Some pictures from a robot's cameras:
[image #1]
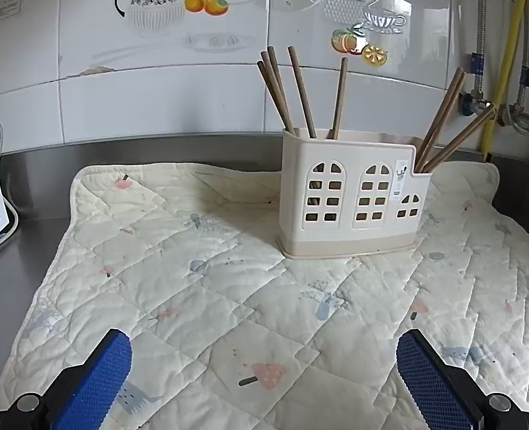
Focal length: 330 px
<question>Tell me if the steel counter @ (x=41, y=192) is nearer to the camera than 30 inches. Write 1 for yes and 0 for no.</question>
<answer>1</answer>
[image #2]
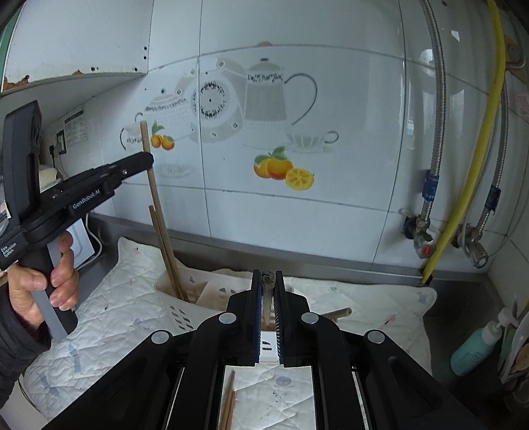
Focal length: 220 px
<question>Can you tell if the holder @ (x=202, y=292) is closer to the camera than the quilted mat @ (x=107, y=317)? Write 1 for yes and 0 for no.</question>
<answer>1</answer>
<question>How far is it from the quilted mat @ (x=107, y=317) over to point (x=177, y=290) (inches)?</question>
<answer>9.4 inches</answer>
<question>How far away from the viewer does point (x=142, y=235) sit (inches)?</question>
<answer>19.2 inches</answer>
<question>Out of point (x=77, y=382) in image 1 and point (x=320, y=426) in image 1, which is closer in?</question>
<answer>point (x=77, y=382) in image 1</answer>
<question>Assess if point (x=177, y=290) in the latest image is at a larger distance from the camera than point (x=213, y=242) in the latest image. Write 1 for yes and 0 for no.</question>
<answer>0</answer>
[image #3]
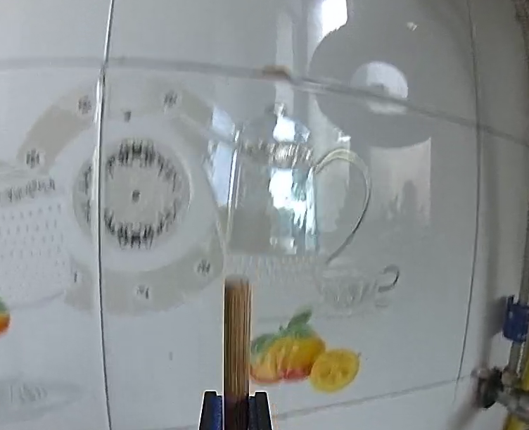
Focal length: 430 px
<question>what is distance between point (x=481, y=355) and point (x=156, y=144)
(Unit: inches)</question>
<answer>14.6 inches</answer>
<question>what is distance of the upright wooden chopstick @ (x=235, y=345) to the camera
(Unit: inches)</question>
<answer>4.7 inches</answer>
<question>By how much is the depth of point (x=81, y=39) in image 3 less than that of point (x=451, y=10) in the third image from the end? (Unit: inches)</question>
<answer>8.0 inches</answer>
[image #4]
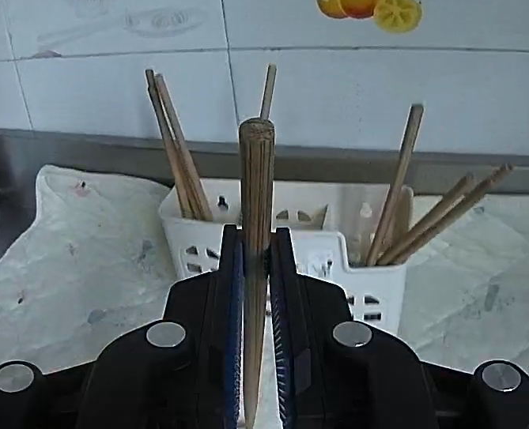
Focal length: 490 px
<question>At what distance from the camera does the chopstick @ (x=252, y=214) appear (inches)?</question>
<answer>4.8 inches</answer>
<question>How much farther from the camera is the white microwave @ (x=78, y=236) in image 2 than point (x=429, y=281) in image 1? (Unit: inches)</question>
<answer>4.6 inches</answer>
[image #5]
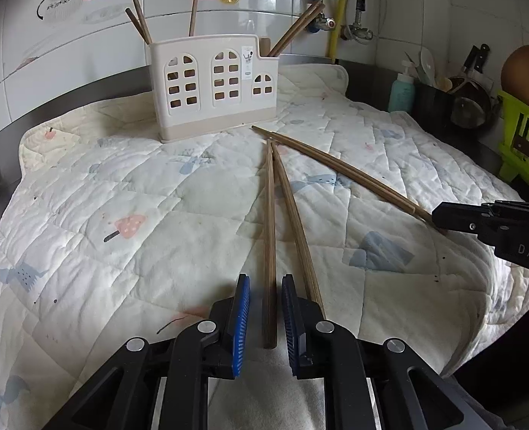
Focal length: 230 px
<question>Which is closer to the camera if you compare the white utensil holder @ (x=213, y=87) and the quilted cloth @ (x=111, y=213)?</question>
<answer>the quilted cloth</answer>
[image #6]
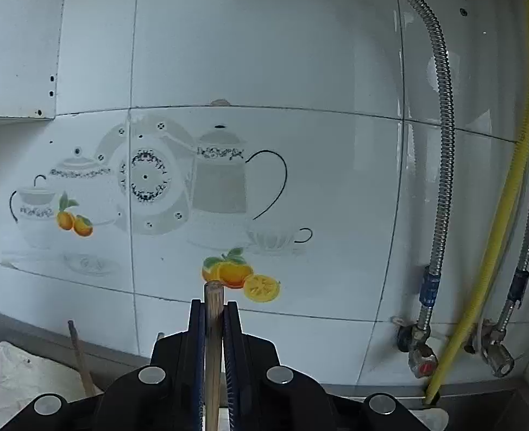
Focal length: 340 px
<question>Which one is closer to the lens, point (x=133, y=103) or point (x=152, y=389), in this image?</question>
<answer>point (x=152, y=389)</answer>
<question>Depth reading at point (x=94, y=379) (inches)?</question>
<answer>17.3 inches</answer>
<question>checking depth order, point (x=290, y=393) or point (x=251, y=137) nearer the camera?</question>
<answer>point (x=290, y=393)</answer>
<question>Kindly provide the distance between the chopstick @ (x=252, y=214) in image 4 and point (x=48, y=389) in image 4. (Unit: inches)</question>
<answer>2.6 inches</answer>
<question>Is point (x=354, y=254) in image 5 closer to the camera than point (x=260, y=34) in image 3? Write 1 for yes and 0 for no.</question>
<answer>1</answer>
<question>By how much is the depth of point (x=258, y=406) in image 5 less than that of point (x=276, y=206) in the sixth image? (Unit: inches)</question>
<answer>12.4 inches</answer>
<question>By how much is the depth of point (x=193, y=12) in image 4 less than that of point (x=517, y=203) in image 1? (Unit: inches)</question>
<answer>5.6 inches</answer>
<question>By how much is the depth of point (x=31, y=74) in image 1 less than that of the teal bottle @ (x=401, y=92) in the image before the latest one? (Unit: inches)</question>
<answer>2.4 inches</answer>
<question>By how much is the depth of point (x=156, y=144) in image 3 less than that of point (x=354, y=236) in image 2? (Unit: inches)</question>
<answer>3.5 inches</answer>
